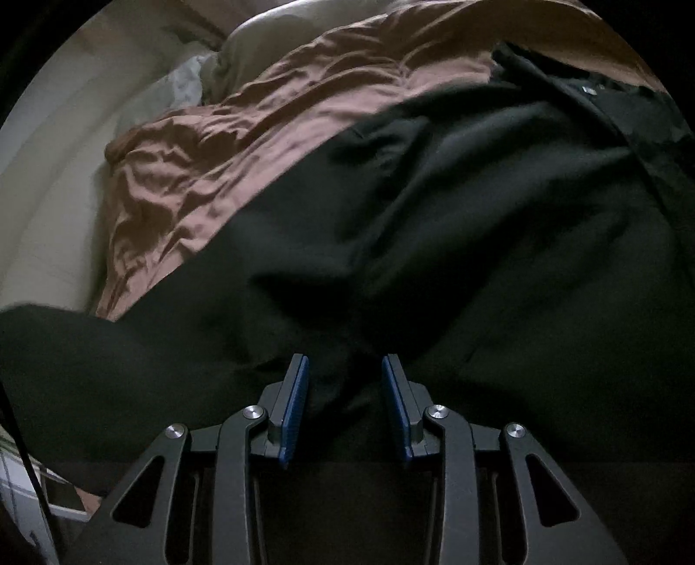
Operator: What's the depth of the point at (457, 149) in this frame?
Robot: 0.131m
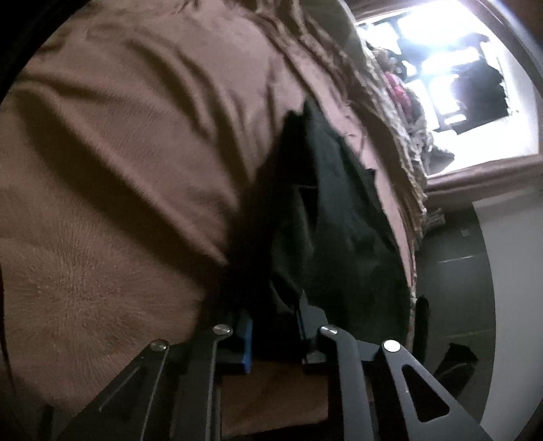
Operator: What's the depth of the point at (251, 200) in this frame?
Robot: 0.176m
